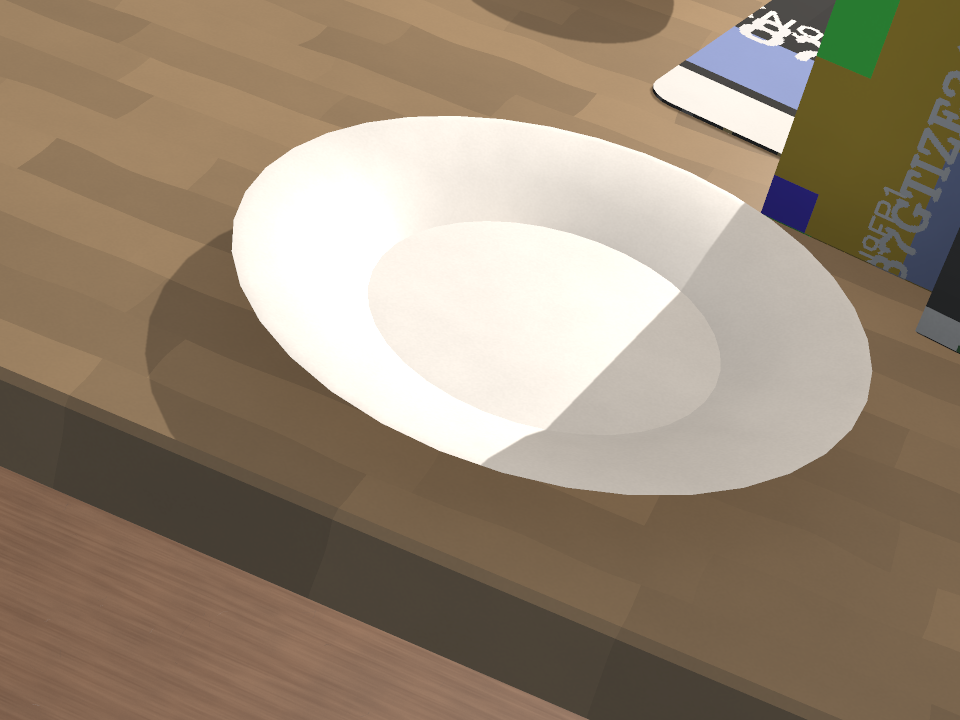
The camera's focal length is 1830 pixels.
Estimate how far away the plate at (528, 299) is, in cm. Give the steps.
True size ~ 16.4 cm
Opposite edges: (233, 226), (869, 385)
Apparent size = sqrt((869 - 233)**2 + (385 - 226)**2) = 656 px
Distance from the camera = focal length * true size / apparent size = 1830 * 16.4 / 656 = 45.7 cm
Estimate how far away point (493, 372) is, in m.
0.449
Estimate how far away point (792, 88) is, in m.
0.629
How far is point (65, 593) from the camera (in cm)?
123.3
